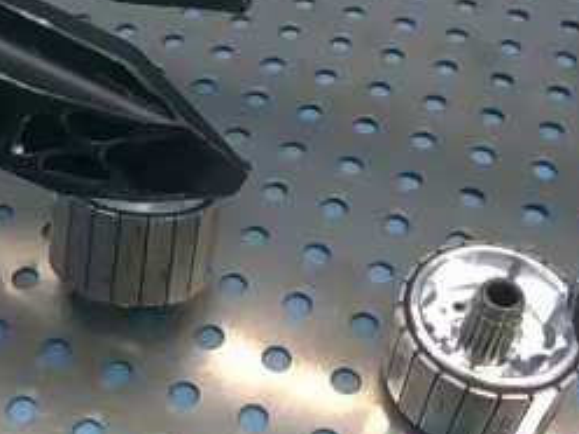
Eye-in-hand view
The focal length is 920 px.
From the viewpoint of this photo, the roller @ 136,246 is 19.3 cm away.
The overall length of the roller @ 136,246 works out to 3.5 cm.
